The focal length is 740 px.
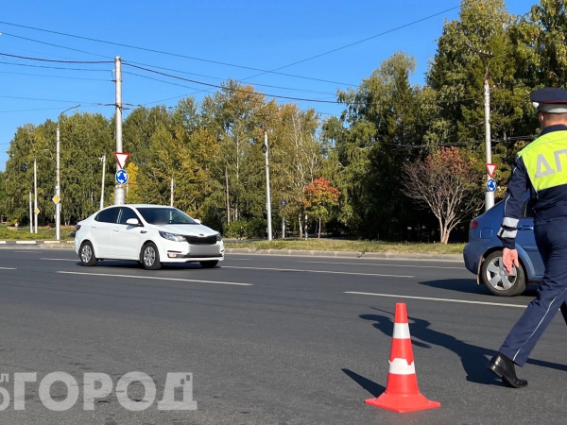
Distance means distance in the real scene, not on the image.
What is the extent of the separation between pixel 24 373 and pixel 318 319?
12.0 ft

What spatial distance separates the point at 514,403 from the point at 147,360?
3174 mm

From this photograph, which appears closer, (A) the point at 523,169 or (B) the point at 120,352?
(A) the point at 523,169

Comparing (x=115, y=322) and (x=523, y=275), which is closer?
(x=115, y=322)

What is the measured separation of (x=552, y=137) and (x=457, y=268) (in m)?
11.7

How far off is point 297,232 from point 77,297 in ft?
183

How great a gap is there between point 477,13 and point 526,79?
537 cm

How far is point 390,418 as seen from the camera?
4569mm

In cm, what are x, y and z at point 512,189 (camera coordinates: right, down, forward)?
(163, -16, 522)

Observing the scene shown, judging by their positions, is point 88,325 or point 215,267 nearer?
point 88,325

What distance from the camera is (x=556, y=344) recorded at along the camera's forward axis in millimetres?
6766

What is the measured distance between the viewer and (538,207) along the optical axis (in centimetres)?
526

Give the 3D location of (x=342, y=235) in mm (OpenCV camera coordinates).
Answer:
(5190, 2034, 64782)

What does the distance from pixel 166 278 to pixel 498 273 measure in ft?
22.1

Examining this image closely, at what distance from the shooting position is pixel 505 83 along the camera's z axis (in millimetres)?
44080

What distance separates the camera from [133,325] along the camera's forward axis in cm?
853

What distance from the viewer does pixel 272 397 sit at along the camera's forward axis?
5.17 metres

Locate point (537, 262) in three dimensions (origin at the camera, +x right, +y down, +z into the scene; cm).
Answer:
(353, 69, 1021)

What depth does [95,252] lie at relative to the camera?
1813cm

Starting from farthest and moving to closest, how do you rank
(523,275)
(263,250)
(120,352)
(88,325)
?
(263,250) > (523,275) > (88,325) > (120,352)

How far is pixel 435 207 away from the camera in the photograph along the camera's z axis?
4130cm

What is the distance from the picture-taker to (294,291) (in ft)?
38.6

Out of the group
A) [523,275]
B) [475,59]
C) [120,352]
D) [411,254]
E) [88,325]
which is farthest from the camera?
[475,59]
